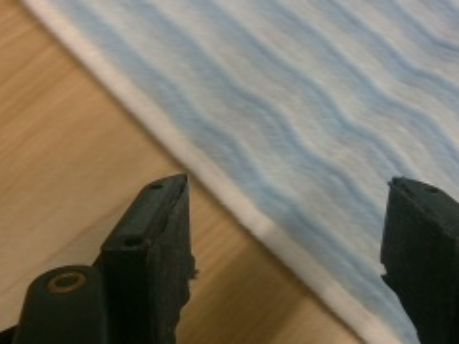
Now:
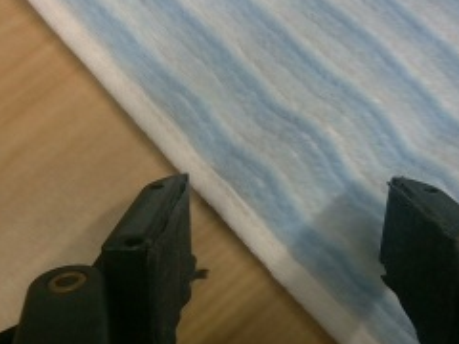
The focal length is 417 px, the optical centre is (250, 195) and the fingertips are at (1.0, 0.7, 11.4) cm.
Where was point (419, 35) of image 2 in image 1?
[356, 28]
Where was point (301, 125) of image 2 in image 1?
[258, 103]
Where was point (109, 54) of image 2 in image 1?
[102, 52]
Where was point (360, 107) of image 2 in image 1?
[307, 88]
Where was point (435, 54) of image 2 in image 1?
[369, 43]
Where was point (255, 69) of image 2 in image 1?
[221, 61]
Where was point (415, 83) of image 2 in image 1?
[353, 67]
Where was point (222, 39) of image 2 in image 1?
[194, 37]
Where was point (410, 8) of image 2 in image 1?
[348, 7]
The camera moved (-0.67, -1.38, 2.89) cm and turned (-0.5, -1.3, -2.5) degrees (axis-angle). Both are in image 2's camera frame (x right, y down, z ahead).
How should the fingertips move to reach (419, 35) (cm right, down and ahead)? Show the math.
Match in image 1: (356, 28)
Lens distortion: small
With the camera's turn undone = (356, 28) rotated by (0.5, 1.3, 2.5) degrees = (374, 28)
Shift in x = 374 - 419 = -45 px
Pixels from centre = 374 - 250 = 124 px
Depth = (focal length * move right - pixels from centre * move ahead) / shift = (417 * (-0.67) - 124 * 2.89) / (-45) = (-279.39 - 358.36) / (-45) = -637.75 / (-45) = 14.2 cm
Right of the camera = (x - centre x) * depth / focal length = (419 - 250) * 14.2 / 417 = 5.8 cm
Down from the camera = (y - centre y) * depth / focal length = (35 - 195) * 14.2 / 417 = -5.4 cm
From the fingertips = (right, down, depth) - fingertips = (5.8, -5.4, 14.2) - (1.0, 0.7, 11.4) = (4.8, -6.1, 2.8) cm
Between the fingers? no
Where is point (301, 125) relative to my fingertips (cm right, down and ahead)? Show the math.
Match in image 1: (258, 103)
Lens distortion: small
With the camera's turn undone = (258, 103) rotated by (0.5, 1.3, 2.5) degrees = (272, 100)
Shift in x = 272 - 301 = -29 px
Pixels from centre = 272 - 250 = 22 px
Depth = (focal length * move right - pixels from centre * move ahead) / shift = (417 * (-0.67) - 22 * 2.89) / (-29) = (-279.39 - 63.58) / (-29) = -342.97 / (-29) = 11.8 cm
Right of the camera = (x - centre x) * depth / focal length = (301 - 250) * 11.8 / 417 = 1.4 cm
Down from the camera = (y - centre y) * depth / focal length = (125 - 195) * 11.8 / 417 = -2.0 cm
From the fingertips = (right, down, depth) - fingertips = (1.4, -2.0, 11.8) - (1.0, 0.7, 11.4) = (0.4, -2.7, 0.4) cm
Between the fingers? no
